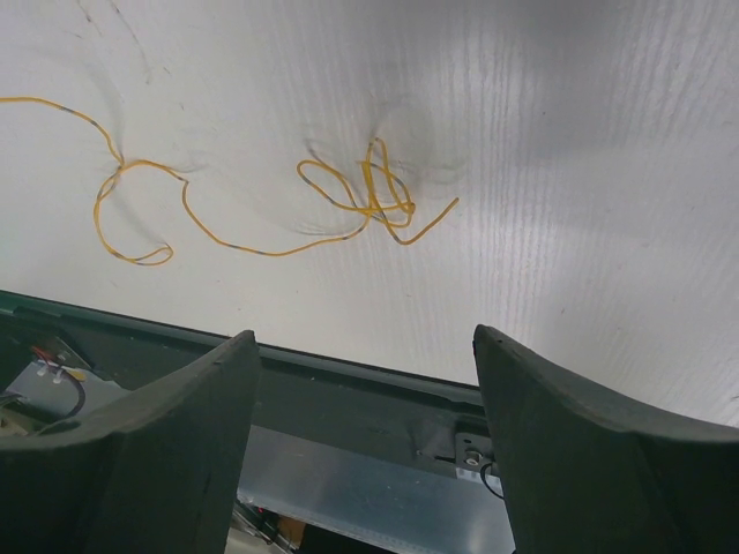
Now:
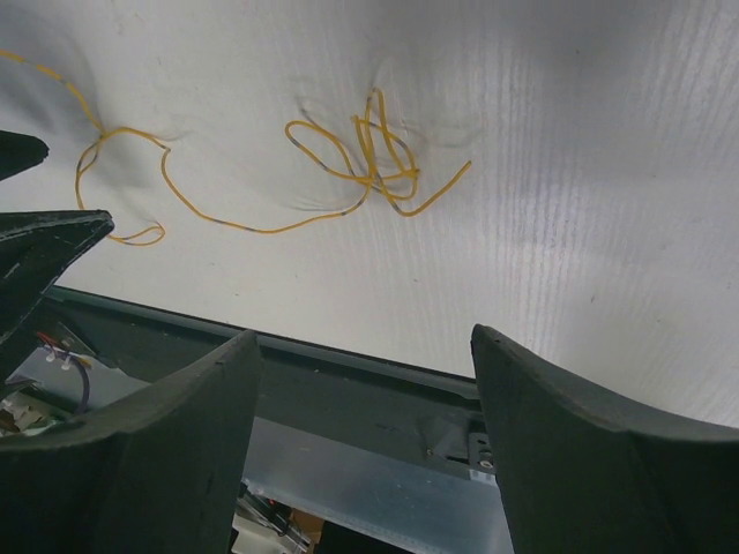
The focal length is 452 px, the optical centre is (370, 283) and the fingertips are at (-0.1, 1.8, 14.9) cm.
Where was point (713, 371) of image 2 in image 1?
[666, 371]
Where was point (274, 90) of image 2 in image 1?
[286, 134]
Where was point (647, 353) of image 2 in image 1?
[610, 357]
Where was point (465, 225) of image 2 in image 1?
[452, 249]
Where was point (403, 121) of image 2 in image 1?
[400, 162]
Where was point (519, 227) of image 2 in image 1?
[498, 251]
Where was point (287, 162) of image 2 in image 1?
[295, 194]
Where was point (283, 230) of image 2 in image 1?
[289, 253]
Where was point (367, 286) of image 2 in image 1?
[364, 301]
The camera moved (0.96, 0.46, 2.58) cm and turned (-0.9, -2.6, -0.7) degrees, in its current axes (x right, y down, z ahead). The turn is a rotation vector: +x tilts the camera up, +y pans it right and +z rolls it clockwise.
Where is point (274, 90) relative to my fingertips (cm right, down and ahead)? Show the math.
Match in image 1: (286, 134)
Lens distortion: small
Without the rotation = (286, 134) rotated by (0.9, 2.6, 0.7) degrees = (309, 126)
Shift in y = 126 - 90 = 36 px
Pixels from centre = 126 - 283 = -157 px
Depth = (focal length * move down - pixels from centre * move ahead) / shift = (452 * 0.46 - (-157) * 2.58) / 36 = (207.92 - (-405.06)) / 36 = 612.98 / 36 = 17.0 cm
Right of the camera = (x - centre x) * depth / focal length = (274 - 370) * 17.0 / 452 = -3.6 cm
Down from the camera = (y - centre y) * depth / focal length = (90 - 283) * 17.0 / 452 = -7.3 cm
From the fingertips = (right, down, depth) - fingertips = (-3.6, -7.3, 17.0) - (-0.1, 1.8, 14.9) = (-3.5, -9.1, 2.1) cm
Between the fingers? no
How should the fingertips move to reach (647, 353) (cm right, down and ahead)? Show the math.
Match in image 1: (610, 357)
Lens distortion: small
Without the rotation = (610, 357) rotated by (0.9, 2.6, 0.7) degrees = (635, 355)
Shift in x = 635 - 647 = -12 px
Pixels from centre = 635 - 370 = 265 px
Depth = (focal length * move right - pixels from centre * move ahead) / shift = (452 * 0.96 - 265 * 2.58) / (-12) = (433.92 - 683.7) / (-12) = -249.78 / (-12) = 20.8 cm
Right of the camera ~ 12.9 cm
Down from the camera ~ 3.3 cm
From the fingertips = (right, down, depth) - fingertips = (12.9, 3.3, 20.8) - (-0.1, 1.8, 14.9) = (13.0, 1.5, 5.9) cm
Between the fingers? no
